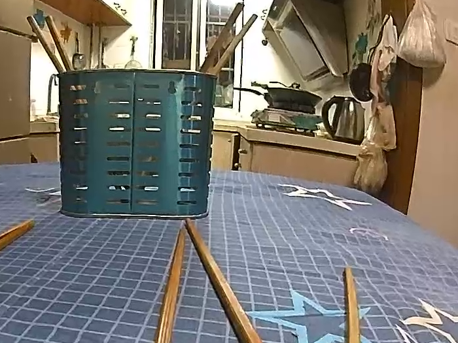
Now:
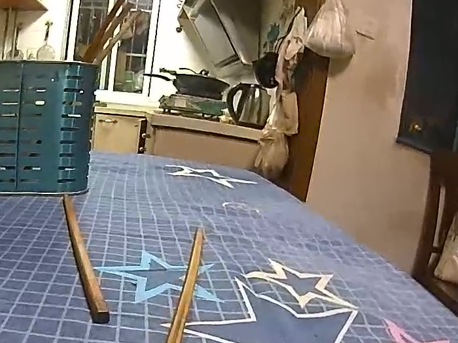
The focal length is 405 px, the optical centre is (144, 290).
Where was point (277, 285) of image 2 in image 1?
[437, 333]
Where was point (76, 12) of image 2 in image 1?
[160, 26]
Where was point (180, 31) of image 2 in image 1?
[265, 44]
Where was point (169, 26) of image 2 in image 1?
[254, 39]
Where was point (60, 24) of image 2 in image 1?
[145, 39]
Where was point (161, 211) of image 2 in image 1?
[294, 238]
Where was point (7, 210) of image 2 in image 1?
[125, 235]
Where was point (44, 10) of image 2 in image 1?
[127, 25]
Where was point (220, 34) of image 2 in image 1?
[308, 46]
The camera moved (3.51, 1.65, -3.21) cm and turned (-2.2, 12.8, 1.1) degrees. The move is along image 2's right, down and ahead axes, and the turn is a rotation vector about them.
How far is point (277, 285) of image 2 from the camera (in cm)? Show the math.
In image 1: (437, 333)
Lens distortion: too large to triangulate
Estimated depth: about 24.3 cm
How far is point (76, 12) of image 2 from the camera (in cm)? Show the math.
In image 1: (160, 26)
Lens distortion: too large to triangulate
Estimated depth: about 289.6 cm
